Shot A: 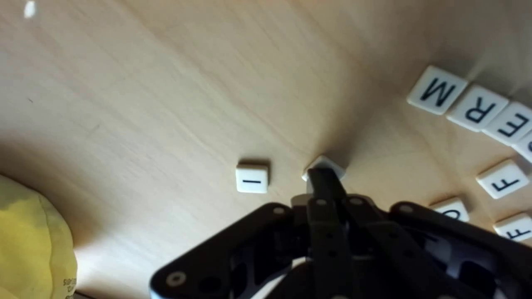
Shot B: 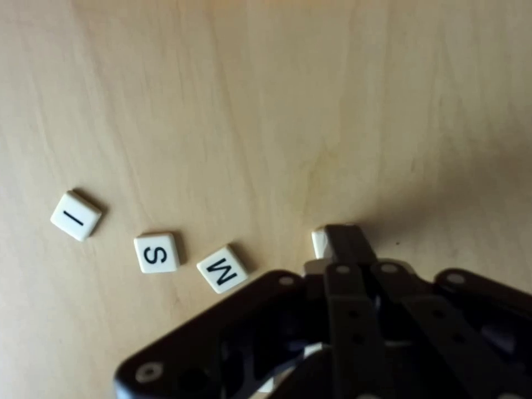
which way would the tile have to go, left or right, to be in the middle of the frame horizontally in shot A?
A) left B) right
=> A
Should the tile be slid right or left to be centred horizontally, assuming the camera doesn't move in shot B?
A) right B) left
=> A
